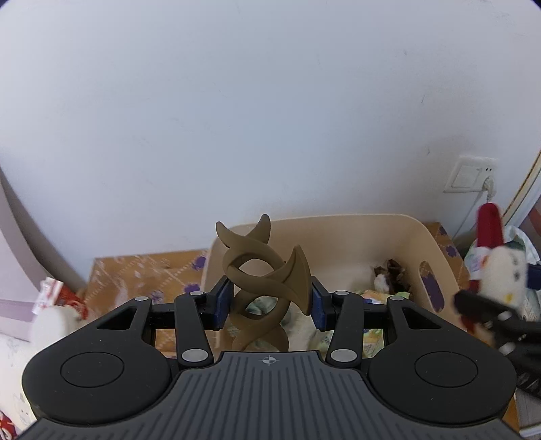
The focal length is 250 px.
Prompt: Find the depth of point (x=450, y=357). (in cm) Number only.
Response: 5.1

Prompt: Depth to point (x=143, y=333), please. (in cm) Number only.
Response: 7.0

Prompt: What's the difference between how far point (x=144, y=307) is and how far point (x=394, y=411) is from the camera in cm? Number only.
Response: 4.6

